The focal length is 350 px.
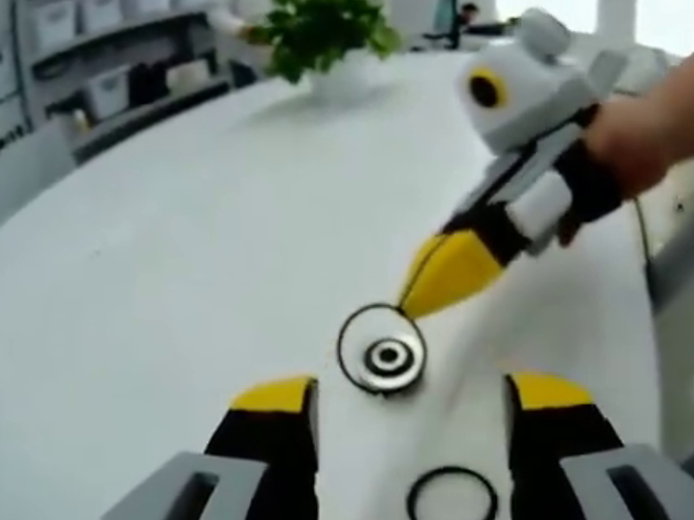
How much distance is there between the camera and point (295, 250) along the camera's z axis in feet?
1.085

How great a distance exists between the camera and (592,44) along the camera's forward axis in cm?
318.3

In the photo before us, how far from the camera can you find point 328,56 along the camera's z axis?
655 mm

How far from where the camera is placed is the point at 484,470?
0.499 feet

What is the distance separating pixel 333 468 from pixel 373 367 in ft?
0.216

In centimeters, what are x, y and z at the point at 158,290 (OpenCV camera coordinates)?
(-18.7, 3.5, 30.7)

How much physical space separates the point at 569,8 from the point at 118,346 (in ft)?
17.875

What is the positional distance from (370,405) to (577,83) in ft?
0.738

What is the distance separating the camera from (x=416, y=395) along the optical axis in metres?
0.198

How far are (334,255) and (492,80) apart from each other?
0.661 ft

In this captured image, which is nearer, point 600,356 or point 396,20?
point 600,356

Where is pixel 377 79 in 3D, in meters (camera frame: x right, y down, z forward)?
(0.080, -0.556, 0.965)

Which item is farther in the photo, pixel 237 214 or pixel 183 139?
pixel 183 139

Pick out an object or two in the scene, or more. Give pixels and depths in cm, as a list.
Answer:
- wheel (383, 356): 20.4 cm

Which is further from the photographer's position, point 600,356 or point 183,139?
point 183,139

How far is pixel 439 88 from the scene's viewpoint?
786 mm

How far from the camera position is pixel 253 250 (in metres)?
0.339

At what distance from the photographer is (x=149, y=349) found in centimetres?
25.1
